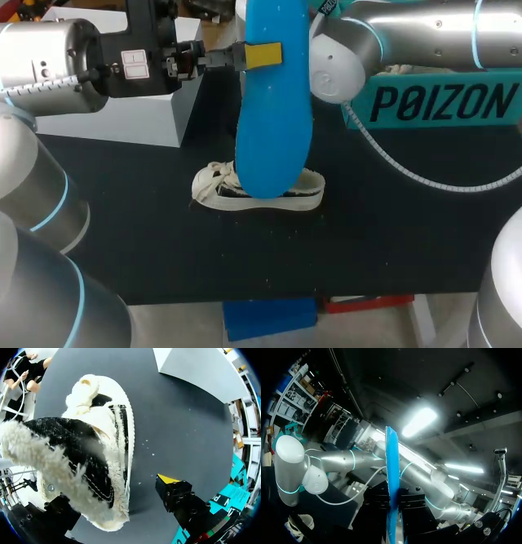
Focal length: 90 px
**At what distance from the camera does the spot at (149, 520) appear? [centimetres] Tell me briefly.**
About 16.5 cm.

**Estimate the real-world distance between the spot at (184, 451) and the spot at (156, 495). [centimetres] Tell me briefly.**
~10.5 cm

**Give me the direct distance from the spot at (149, 520) to the spot at (148, 439). [centimetres] Tell me briefly.**
Estimated: 19.6 cm.

**distance from the spot at (178, 412) to the spot at (133, 464)? [centimetres] Tell me briefly.**
They're about 13.5 cm apart.

**Tell me the distance from the viewpoint to the spot at (156, 495). [centimetres] Tell me briefly.**
I'd estimate 16.1 cm.

**What's the range from the camera to the spot at (178, 412)? [centimetres] Tell me briefly.**
Depth: 15.7 cm.

**depth from camera for the spot at (184, 451)
[centimetres] Tell me briefly.**
16.1 cm from the camera.

